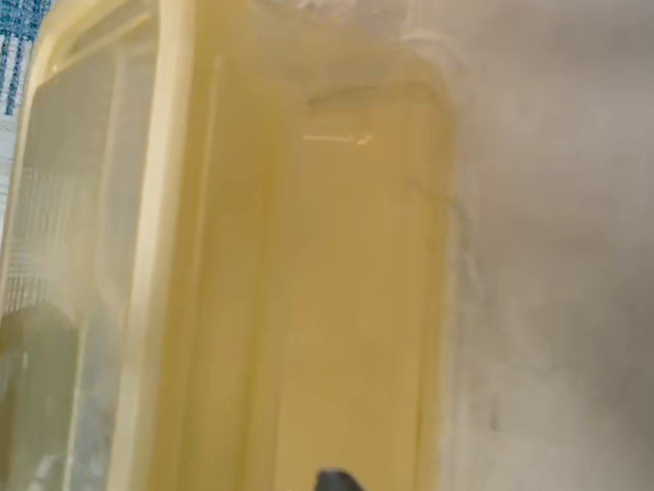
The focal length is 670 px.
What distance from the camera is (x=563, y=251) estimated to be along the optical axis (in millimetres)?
135

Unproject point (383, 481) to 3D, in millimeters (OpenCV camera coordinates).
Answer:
(9, 43, 152)

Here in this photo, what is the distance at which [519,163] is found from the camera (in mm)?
143

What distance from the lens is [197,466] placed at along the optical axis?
0.319ft

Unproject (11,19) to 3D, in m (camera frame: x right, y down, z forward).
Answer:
(-0.286, -0.192, 0.553)

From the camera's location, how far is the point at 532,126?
0.141 m

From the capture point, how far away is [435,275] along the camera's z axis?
0.510 feet

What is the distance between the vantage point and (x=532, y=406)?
13.9 cm

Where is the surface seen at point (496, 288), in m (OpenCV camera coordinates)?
(0.030, 0.006, 0.146)

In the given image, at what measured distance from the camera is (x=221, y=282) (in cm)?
9.6

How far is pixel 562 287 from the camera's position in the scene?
135 mm

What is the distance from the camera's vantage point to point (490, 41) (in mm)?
149
